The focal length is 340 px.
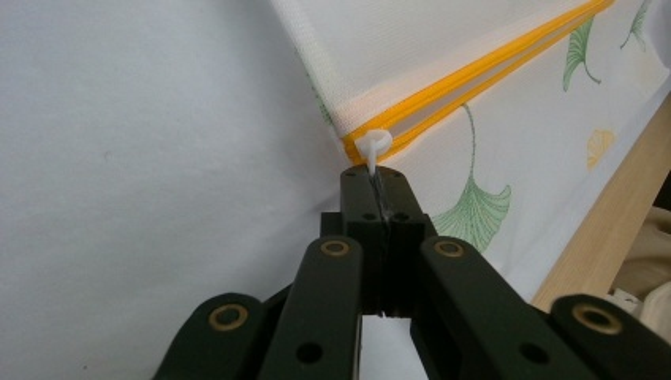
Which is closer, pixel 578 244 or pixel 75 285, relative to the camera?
pixel 75 285

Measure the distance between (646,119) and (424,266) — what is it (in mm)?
343

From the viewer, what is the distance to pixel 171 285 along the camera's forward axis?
10.6 cm

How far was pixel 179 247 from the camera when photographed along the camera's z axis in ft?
0.35

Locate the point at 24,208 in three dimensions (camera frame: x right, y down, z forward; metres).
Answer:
(-0.083, 0.005, 0.091)

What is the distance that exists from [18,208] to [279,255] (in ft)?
0.24

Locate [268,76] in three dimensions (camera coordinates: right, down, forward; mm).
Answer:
(-25, -42, 127)

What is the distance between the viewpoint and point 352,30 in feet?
0.49

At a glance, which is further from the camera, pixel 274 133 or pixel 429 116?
pixel 429 116

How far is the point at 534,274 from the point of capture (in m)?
0.21

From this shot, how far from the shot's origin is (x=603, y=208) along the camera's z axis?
0.874 feet

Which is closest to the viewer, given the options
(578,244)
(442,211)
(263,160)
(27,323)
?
(27,323)

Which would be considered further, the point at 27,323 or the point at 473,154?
the point at 473,154

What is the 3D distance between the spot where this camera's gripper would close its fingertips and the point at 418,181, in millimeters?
61

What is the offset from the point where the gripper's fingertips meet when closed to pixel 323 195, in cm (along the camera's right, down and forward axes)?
(-1.4, 0.0, 1.6)

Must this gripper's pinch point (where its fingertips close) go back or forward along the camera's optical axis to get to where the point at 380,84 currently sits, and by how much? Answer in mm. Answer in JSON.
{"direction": "forward", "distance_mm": 46}

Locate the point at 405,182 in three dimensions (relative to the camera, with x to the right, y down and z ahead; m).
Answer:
(0.021, -0.002, 0.104)

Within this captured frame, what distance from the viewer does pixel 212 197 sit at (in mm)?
113

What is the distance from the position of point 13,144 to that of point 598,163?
12.75 inches

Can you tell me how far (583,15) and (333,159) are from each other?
0.24m

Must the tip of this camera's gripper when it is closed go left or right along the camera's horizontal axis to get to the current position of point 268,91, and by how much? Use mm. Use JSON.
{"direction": "left", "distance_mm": 35}

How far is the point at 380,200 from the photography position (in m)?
0.10

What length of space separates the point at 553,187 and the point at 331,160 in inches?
6.68

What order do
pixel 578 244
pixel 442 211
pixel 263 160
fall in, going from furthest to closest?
pixel 578 244 → pixel 442 211 → pixel 263 160

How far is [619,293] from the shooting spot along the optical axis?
0.28 meters

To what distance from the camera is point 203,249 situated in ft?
0.36

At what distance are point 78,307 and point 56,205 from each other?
29 millimetres
